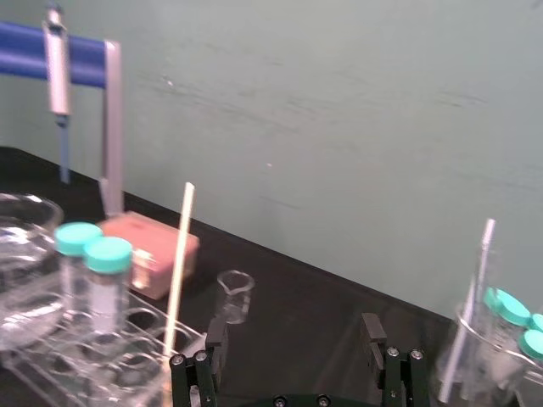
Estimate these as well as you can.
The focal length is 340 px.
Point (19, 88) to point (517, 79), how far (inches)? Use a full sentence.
A straight line from point (19, 88) to point (517, 79) would be 56.0 inches long.
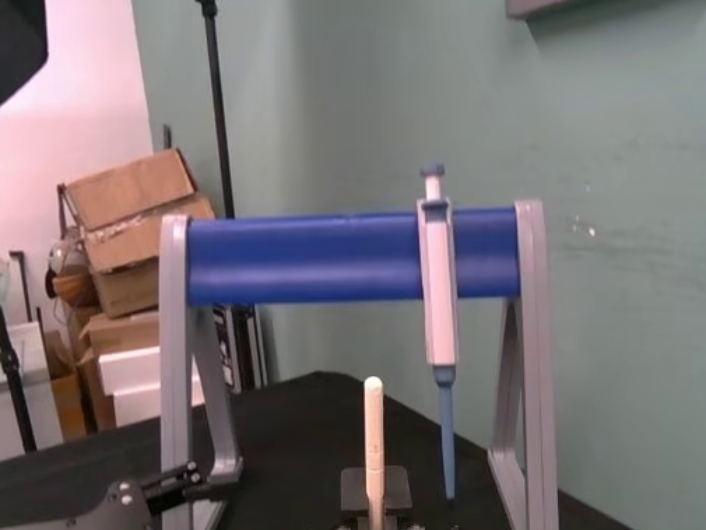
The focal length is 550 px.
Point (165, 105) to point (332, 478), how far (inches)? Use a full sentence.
A straight line from point (165, 105) to point (332, 478) would be 78.3 inches long.
